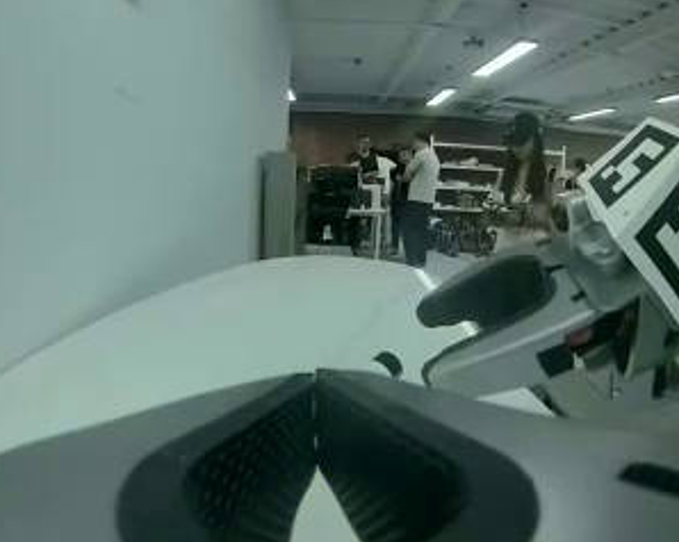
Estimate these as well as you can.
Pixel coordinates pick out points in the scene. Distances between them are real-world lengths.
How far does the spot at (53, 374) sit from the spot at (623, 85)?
roughly 5946 mm
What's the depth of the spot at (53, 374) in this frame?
About 286 mm from the camera.
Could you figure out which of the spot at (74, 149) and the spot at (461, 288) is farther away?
The farther one is the spot at (74, 149).
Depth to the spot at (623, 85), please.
3589 mm, roughly.
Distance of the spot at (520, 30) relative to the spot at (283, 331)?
~3946 mm
